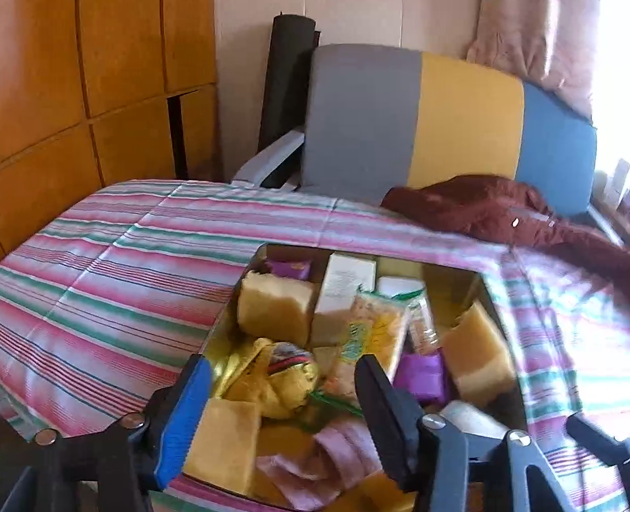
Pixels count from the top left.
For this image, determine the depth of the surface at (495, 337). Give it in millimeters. Its depth is about 237 mm.
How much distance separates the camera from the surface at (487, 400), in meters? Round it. Looks like 0.22 m.
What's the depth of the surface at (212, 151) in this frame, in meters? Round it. I'd estimate 1.34 m.
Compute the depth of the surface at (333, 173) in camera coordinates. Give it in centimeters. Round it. Approximately 106 cm.
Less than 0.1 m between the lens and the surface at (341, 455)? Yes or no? no
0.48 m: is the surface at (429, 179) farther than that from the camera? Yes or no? yes
